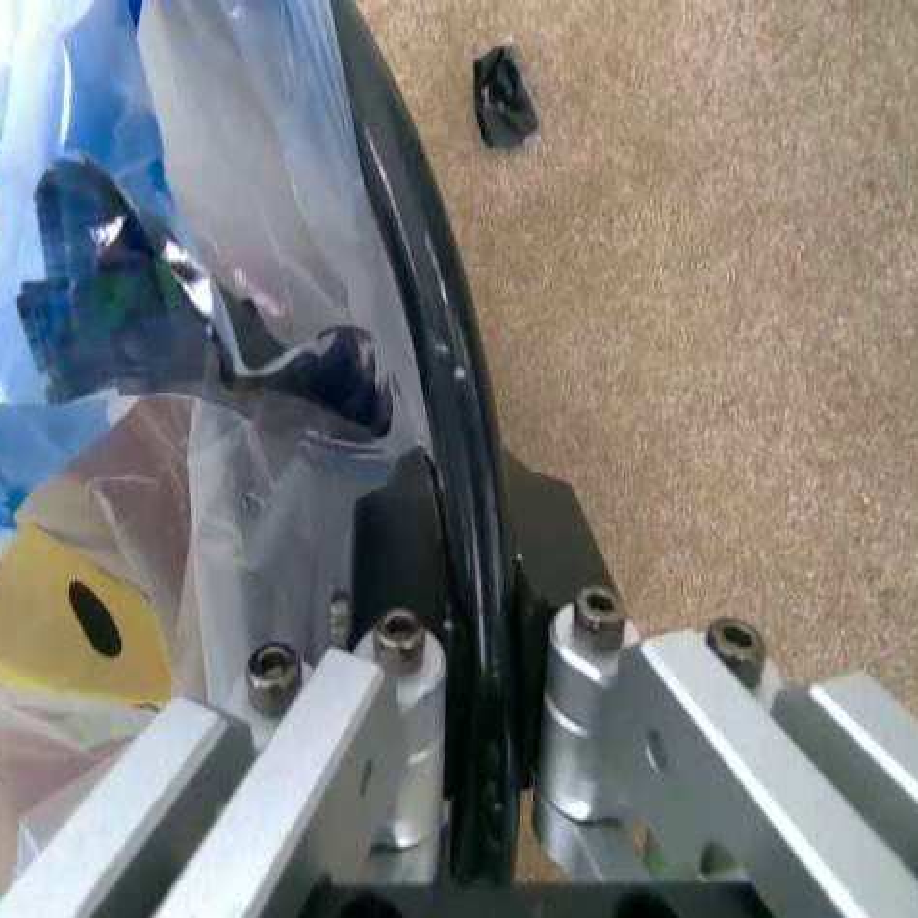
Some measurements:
Edge to edge, the small black scrap spans 3.4 centimetres.
